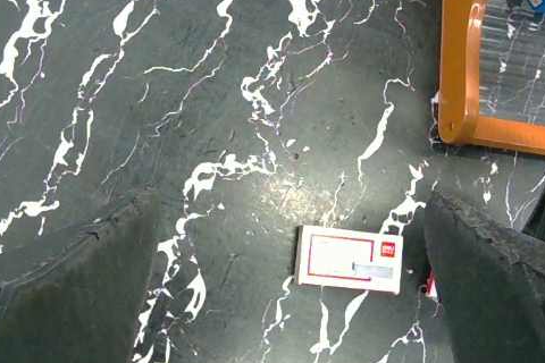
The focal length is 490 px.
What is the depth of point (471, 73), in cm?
33.5
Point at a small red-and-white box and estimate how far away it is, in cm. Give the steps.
Location: (348, 259)
Edge pixels: (296, 254), (401, 264)
Span in pixels = √((401 − 296)² + (264 − 254)²) = 105 px
True span ≈ 7.0 cm
Depth = focal length × true span / span in pixels = 490 × 7.0 / 105 = 32.7 cm
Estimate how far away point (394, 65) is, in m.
0.369
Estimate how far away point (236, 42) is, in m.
0.352
